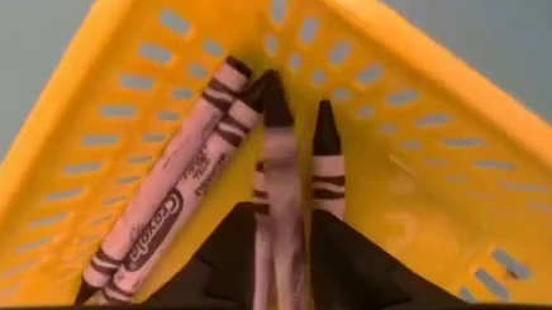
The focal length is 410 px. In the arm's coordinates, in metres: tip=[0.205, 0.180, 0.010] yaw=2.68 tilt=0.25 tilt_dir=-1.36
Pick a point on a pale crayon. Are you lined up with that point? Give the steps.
Pale crayon: pixel (280, 243)
Spot straight below the gripper: (287, 228)
Error right in the picture ≈ -0.001 m
Error up in the picture ≈ 0.000 m
Picture right, in the arm's axes = (cos(yaw), sin(yaw)) = (cos(2.68), sin(2.68)) = (-0.895, 0.445)
Picture up, in the arm's axes = (-sin(yaw), cos(yaw)) = (-0.445, -0.895)
Move = error right × picture right + error up × picture up = -0.001 × (-0.895, 0.445) + 0.000 × (-0.445, -0.895) = (0.001, 0.000) m
Target = tip + move = (0.205, 0.180) + (0.001, 0.000) = (0.206, 0.180) m
Length of the move = √(0.001² + 0.000²) = 0.001 m
Lined up (within 0.02 m)? 0.001 < 0.02, so yes
